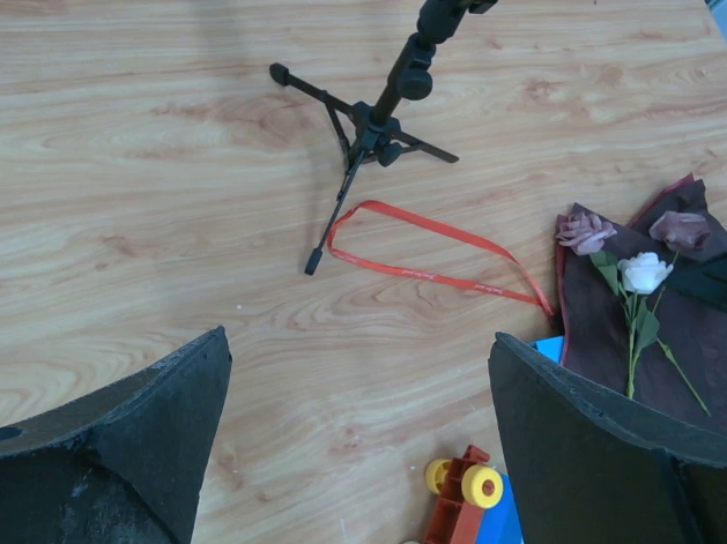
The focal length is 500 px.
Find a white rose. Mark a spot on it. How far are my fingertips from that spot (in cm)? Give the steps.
Where the fingertips would meet: at (359, 340), depth ~ 14.9 cm
White rose: at (645, 270), depth ~ 47.7 cm
Ahead = object depth - fingertip depth = 47.7 - 14.9 = 32.8 cm
Right of the fingertips ~ 27.2 cm
Down from the fingertips ~ -2.8 cm
Straight-line distance = sqrt(ahead**2 + right**2 + down**2) = sqrt(32.8**2 + 27.2**2 + (-2.8)**2) = 42.7 cm
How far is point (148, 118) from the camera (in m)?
0.405
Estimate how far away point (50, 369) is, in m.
0.334
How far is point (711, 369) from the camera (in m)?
0.498
